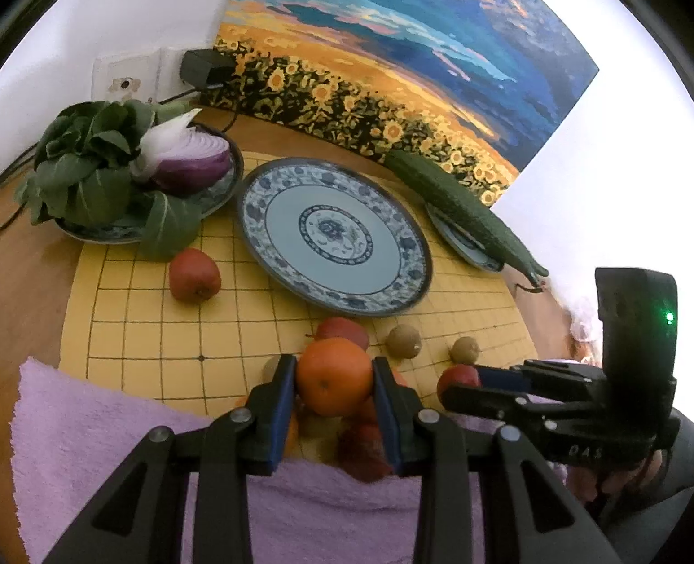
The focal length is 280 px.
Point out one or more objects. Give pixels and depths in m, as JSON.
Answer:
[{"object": "lone red apple", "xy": [195, 276], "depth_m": 0.130}, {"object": "large empty blue-patterned plate", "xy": [383, 296], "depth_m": 0.207}, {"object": "half red onion", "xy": [190, 159], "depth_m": 0.139}, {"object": "purple towel", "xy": [118, 435], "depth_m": 0.080}]

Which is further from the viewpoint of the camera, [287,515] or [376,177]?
[376,177]

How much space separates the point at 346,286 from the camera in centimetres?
19.9

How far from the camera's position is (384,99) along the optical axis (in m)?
0.303

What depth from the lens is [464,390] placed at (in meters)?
0.141

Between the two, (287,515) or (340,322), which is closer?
(287,515)

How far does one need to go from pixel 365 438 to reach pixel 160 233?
0.162 m

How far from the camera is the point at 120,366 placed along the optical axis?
0.105m

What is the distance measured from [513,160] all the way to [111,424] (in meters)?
0.532

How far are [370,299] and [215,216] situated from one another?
13.4cm

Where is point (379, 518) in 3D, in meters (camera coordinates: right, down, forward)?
(0.020, 0.128, 0.107)

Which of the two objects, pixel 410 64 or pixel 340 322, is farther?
pixel 410 64

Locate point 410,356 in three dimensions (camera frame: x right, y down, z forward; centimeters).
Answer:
(4.4, 5.1, 18.1)

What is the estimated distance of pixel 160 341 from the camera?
124 mm

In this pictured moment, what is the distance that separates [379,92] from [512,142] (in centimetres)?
21.4

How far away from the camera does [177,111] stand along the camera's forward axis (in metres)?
0.177

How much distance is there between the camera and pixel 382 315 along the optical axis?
182 mm

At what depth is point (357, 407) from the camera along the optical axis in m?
0.108
